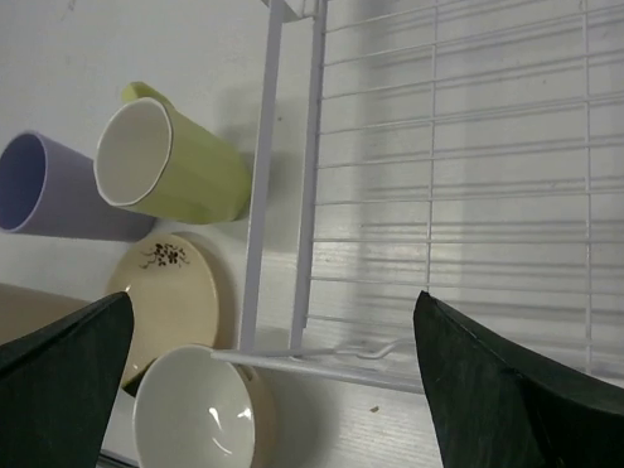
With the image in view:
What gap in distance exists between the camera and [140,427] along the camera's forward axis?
1.223 ft

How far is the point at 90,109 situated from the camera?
57.9 cm

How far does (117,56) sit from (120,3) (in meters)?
0.071

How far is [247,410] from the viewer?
39.5cm

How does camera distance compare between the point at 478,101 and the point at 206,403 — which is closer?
the point at 478,101

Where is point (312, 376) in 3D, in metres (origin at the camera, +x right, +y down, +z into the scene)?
(0.000, 0.108, 0.375)

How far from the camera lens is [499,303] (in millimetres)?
320

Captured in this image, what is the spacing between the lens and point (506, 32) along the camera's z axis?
0.349 m

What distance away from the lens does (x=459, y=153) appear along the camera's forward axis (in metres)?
0.351

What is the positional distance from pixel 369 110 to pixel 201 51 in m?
0.212

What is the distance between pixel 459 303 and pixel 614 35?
0.629ft

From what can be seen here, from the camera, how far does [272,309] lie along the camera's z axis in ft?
1.326

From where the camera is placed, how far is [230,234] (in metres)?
0.440

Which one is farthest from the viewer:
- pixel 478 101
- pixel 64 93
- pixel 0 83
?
pixel 0 83

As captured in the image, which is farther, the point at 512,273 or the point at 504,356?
the point at 512,273

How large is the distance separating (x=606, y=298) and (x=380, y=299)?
0.140 metres

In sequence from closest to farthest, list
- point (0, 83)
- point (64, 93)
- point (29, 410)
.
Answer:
point (29, 410), point (64, 93), point (0, 83)

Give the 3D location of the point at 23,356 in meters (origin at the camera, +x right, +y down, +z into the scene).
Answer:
(-0.055, 0.023, 0.090)

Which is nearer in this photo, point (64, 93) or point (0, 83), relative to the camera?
point (64, 93)

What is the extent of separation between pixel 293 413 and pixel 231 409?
0.193ft

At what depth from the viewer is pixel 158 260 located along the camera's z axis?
18.52 inches

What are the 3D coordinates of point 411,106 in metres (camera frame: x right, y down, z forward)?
(0.074, -0.095, 0.375)

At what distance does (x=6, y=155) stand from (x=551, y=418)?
0.468m
